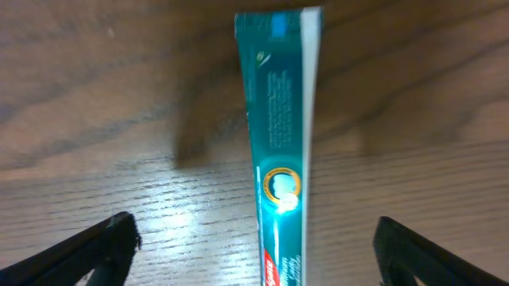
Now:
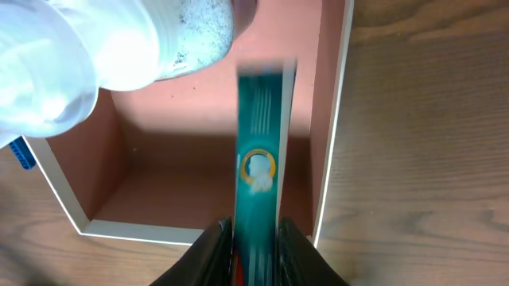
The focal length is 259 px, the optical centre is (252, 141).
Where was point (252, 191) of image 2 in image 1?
moved
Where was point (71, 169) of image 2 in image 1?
out of view
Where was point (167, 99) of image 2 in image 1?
out of view
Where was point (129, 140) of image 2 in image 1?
out of view
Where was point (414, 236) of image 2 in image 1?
out of view
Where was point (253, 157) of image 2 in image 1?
moved
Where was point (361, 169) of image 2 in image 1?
out of view
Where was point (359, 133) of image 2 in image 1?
out of view
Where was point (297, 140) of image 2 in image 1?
out of view
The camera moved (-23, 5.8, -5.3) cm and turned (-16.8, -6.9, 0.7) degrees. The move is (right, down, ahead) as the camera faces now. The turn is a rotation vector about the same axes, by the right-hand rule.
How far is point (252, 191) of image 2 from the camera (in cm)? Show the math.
Same point in image 1: it moved, so can't triangulate
Depth ≈ 7.3 cm
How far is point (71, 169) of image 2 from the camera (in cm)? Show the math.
Same point in image 1: out of view, so can't triangulate
Depth ≈ 19.7 cm
